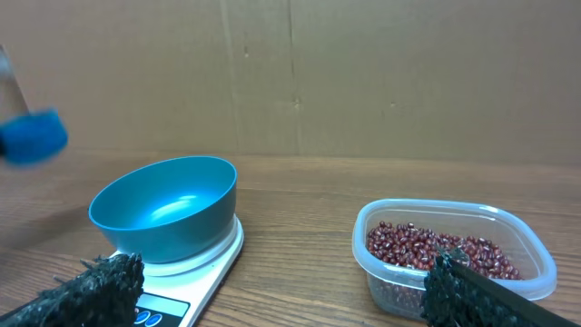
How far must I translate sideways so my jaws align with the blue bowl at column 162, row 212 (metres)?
left 0.178 m
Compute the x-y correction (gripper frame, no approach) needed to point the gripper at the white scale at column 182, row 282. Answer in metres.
left 0.115 m and down 0.179 m
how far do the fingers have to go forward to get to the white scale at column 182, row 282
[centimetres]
16.3 cm
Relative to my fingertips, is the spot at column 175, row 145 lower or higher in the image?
higher
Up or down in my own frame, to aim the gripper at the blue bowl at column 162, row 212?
down
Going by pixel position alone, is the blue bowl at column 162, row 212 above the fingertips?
yes
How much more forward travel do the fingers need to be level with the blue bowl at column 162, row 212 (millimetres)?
271 mm
